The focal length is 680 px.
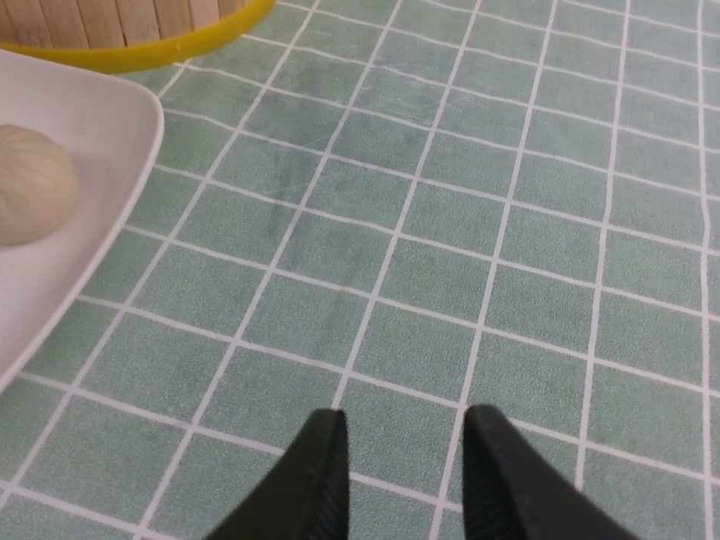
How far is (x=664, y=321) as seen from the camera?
0.303 meters

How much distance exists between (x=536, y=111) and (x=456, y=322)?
15.8cm

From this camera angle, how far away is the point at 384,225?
32.7 cm

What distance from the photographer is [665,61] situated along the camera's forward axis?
426mm

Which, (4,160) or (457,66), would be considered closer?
(4,160)

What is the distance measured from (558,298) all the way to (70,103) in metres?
0.254

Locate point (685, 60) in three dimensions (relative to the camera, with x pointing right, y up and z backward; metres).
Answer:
(0.205, 0.132, -0.427)

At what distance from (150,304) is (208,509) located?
93 millimetres

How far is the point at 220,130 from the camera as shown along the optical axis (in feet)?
1.179

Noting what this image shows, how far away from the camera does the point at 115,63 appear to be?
37.9cm

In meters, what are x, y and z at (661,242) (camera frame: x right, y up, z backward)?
(0.148, 0.013, -0.332)

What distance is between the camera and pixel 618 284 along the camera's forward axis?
0.313 metres

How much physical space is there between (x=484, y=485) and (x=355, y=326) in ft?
0.638

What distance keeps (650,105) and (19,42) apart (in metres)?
0.351

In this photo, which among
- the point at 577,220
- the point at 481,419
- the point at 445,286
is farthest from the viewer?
the point at 577,220

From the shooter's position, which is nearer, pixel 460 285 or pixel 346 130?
pixel 460 285

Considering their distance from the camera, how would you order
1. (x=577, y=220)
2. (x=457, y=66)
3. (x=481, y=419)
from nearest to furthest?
(x=481, y=419) < (x=577, y=220) < (x=457, y=66)

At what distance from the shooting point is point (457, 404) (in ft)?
0.889

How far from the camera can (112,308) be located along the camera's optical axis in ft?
0.944

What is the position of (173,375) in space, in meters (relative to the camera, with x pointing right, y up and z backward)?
(-0.074, -0.042, -0.271)

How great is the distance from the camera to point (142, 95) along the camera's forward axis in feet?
1.081

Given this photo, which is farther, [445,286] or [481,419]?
[445,286]

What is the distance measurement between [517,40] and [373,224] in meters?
0.184
